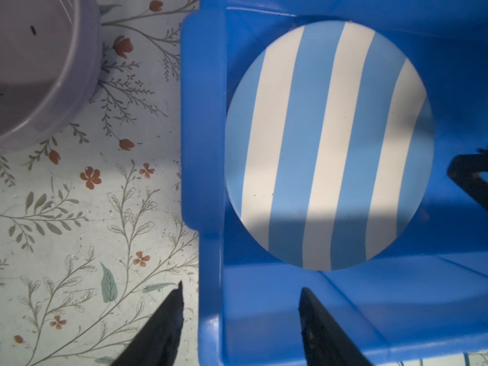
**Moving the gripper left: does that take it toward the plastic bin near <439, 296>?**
no

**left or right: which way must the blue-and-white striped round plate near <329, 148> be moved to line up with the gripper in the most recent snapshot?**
left

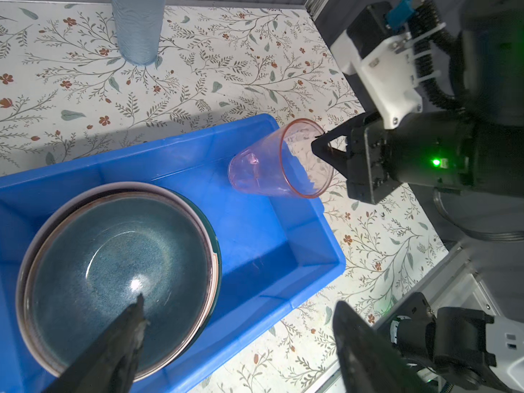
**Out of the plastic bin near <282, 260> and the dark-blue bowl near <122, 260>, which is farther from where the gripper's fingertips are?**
the plastic bin

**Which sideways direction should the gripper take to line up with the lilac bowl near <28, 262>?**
left

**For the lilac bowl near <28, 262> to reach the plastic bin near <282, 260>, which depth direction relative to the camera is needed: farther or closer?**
farther

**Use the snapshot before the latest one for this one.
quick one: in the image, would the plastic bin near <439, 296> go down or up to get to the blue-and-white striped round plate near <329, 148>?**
up

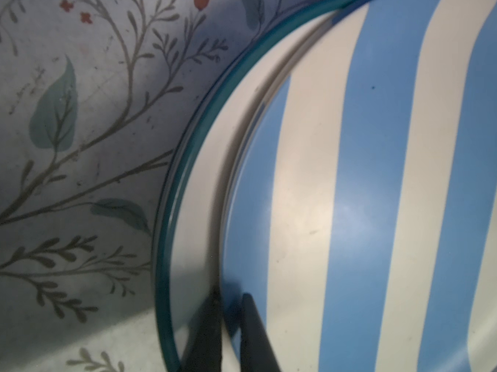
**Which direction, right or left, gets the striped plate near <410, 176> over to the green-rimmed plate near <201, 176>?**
left

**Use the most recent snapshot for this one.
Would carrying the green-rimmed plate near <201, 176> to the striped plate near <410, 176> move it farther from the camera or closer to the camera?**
farther

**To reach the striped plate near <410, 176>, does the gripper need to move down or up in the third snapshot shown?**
up

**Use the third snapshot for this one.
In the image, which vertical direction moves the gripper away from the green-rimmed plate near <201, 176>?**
down

